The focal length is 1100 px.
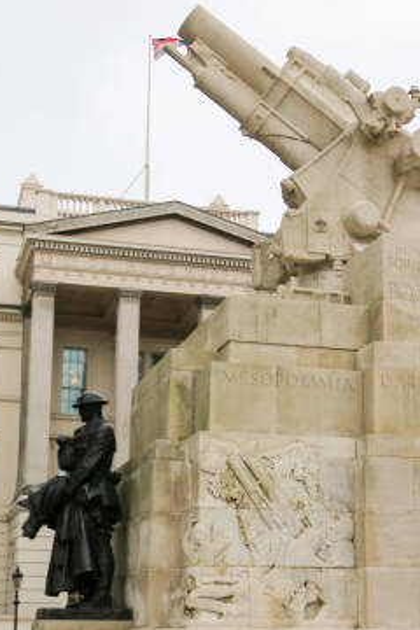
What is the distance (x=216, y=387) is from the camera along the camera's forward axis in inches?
430

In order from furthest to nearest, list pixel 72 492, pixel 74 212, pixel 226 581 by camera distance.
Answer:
pixel 74 212
pixel 72 492
pixel 226 581

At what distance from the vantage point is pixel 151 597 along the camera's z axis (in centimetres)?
1080

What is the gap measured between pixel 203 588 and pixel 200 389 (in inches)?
86.7

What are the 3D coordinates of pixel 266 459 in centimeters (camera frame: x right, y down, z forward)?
(56, 142, 1071)

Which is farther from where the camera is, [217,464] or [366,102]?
[366,102]

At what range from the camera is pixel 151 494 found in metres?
11.0

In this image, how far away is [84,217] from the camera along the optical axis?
172 ft

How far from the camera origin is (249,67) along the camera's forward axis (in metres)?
16.0

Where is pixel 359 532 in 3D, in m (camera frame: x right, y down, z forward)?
(1.47, 2.14, 10.64)

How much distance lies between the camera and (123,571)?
1244cm

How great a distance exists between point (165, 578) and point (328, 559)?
5.42 feet

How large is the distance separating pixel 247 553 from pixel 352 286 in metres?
3.63

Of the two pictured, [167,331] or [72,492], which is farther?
[167,331]

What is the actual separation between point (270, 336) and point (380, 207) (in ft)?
10.9

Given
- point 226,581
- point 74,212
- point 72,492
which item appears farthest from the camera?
point 74,212

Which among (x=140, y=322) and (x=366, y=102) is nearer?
(x=366, y=102)

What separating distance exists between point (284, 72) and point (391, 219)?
3.14 m

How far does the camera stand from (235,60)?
16.1 meters

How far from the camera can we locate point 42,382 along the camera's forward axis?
50.5 meters

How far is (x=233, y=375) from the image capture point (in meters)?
11.0

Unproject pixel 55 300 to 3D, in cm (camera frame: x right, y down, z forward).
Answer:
(-748, -70, 5345)

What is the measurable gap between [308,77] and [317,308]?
16.9 ft
